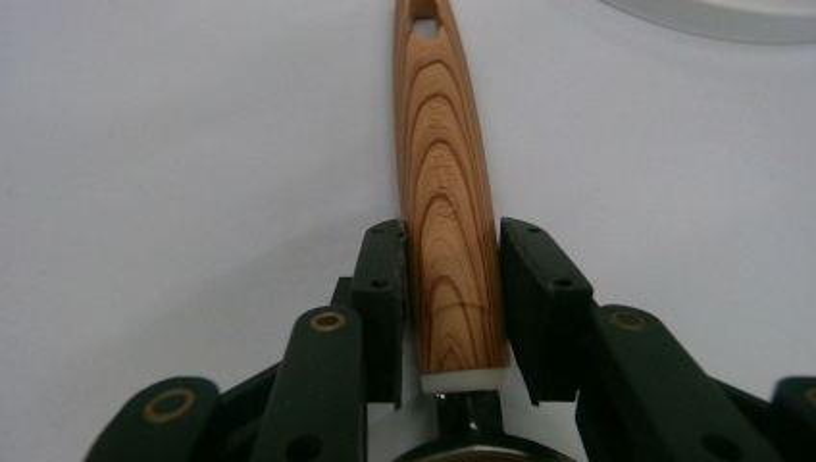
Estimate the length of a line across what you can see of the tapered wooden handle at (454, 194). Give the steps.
Physical span ≈ 2.1 cm
Edges: (402, 200), (489, 190)
Span in the image = √((489 − 402)² + (200 − 190)²) = 88 px
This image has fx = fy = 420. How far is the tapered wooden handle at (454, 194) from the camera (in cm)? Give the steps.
Depth = focal length × physical span ÷ span in the image = 420 × 2.1 ÷ 88 = 10.0 cm
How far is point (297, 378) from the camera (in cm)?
5.6
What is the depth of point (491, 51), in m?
0.139
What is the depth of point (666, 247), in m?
0.121
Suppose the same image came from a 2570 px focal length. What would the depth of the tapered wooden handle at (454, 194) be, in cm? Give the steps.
Depth = focal length × physical span ÷ span in the image = 2570 × 2.1 ÷ 88 = 61.3 cm
